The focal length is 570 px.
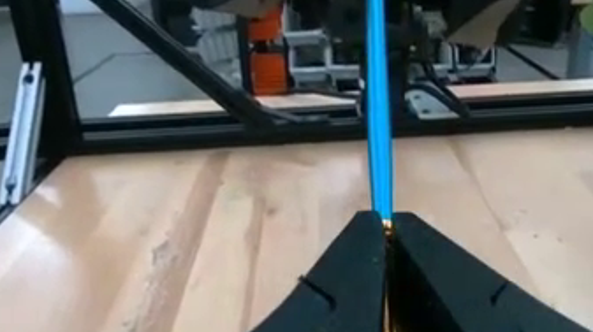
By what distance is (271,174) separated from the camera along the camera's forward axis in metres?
0.566

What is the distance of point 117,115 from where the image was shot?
770 millimetres

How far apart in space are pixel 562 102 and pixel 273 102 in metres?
0.360

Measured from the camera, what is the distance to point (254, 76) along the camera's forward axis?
2.862 m

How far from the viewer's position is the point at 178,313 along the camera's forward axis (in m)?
0.377

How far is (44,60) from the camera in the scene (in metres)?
0.605

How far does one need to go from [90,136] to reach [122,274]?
277 millimetres

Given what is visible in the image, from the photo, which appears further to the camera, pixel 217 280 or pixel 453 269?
pixel 217 280

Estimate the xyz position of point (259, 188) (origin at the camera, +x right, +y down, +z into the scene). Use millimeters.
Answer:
(-34, 21, 539)

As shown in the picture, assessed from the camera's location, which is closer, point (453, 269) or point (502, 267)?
point (453, 269)

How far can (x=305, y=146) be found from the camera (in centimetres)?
62.8

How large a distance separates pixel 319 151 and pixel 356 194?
0.347ft

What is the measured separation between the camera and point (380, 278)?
7.6 cm

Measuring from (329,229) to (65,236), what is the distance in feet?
0.717

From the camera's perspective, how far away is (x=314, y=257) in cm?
42.5

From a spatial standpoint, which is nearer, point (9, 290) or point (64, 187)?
point (9, 290)

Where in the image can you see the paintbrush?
[372, 27]

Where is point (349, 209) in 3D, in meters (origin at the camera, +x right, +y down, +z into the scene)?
(0.046, 0.037, 0.489)
